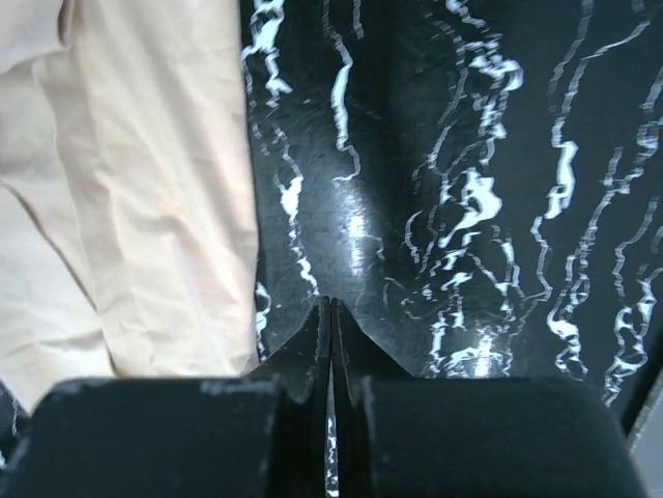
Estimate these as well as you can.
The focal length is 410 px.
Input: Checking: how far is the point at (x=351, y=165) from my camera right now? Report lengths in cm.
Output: Around 25.9 centimeters.
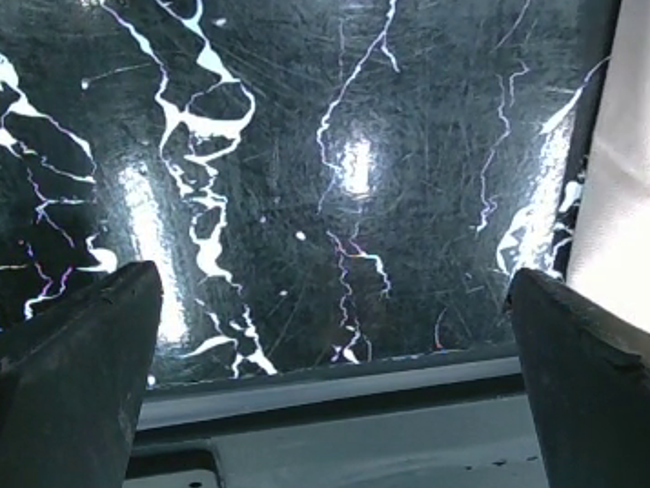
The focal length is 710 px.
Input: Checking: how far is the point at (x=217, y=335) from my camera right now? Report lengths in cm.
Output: Around 27.2 centimeters.
